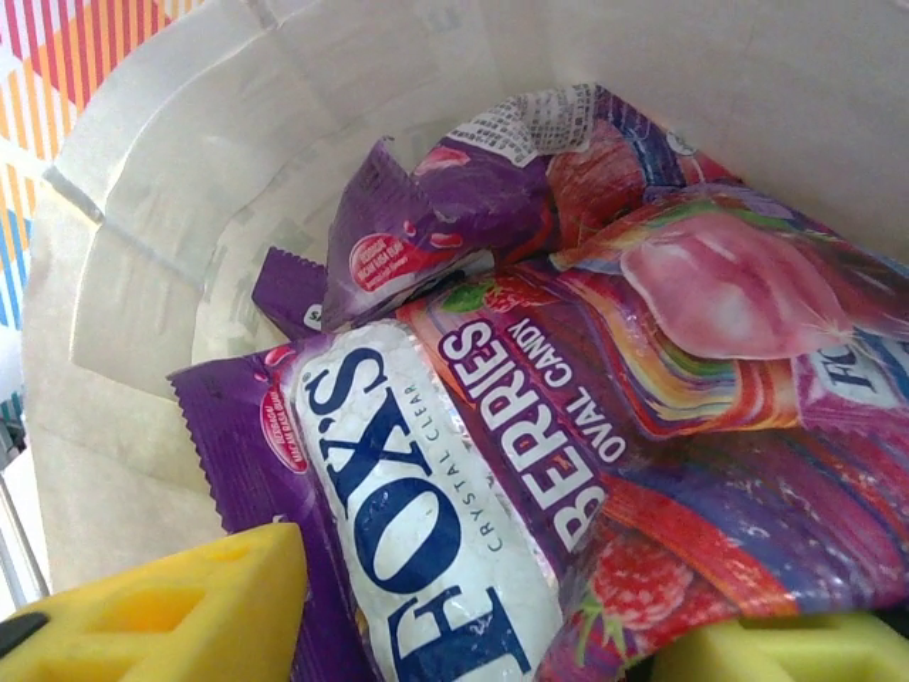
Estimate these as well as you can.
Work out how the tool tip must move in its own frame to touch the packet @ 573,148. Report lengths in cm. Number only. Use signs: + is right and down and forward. (3.3, -5.3, 9.4)
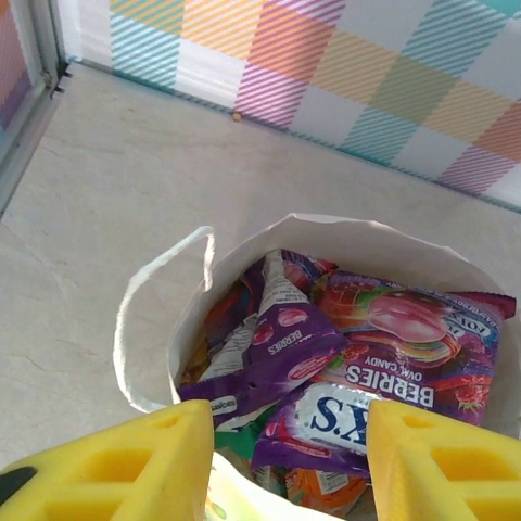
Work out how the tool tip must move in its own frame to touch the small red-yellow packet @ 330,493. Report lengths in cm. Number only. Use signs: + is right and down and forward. (2.6, 16.7, 10.2)
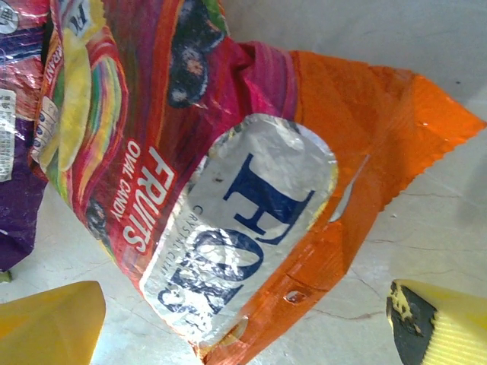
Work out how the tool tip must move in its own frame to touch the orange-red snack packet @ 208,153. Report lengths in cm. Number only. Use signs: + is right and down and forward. (-0.9, -4.7, -0.1)
